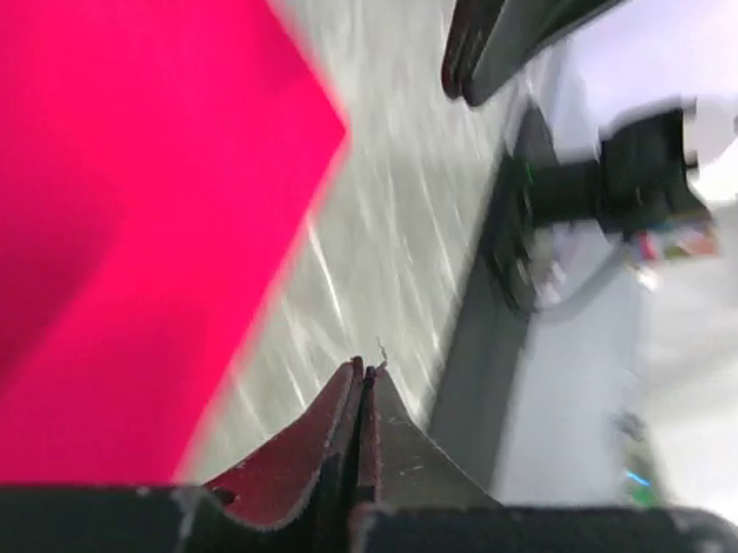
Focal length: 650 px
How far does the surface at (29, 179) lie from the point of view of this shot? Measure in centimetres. 20.0 cm
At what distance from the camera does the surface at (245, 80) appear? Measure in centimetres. 28.5 cm
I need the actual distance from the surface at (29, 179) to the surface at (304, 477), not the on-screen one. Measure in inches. 6.3 in
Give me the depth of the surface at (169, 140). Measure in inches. 9.7 in
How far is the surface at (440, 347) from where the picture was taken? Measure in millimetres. 435 mm
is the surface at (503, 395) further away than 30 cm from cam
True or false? true
